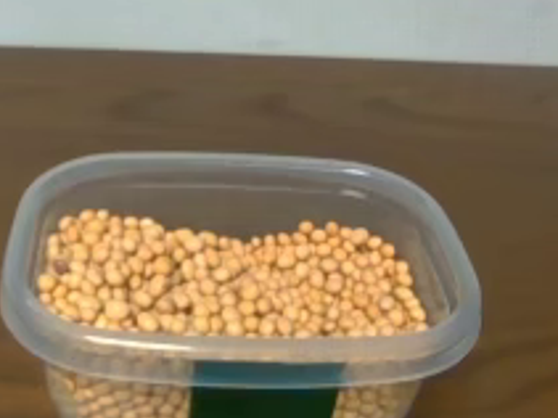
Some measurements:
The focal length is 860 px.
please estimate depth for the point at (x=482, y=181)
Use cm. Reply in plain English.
Looking through the camera, the point at (x=482, y=181) is about 50.3 cm away.

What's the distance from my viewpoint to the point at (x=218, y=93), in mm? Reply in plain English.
Along the camera's viewing axis, the point at (x=218, y=93) is 563 mm out.

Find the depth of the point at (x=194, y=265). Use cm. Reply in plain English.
In camera coordinates, the point at (x=194, y=265) has a depth of 32.1 cm.

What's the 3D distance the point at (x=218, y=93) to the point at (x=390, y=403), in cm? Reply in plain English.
The point at (x=218, y=93) and the point at (x=390, y=403) sit about 32.3 cm from each other.

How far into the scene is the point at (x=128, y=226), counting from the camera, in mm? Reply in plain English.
The camera sees the point at (x=128, y=226) at a depth of 330 mm.

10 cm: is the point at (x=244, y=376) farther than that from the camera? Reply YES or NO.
YES.

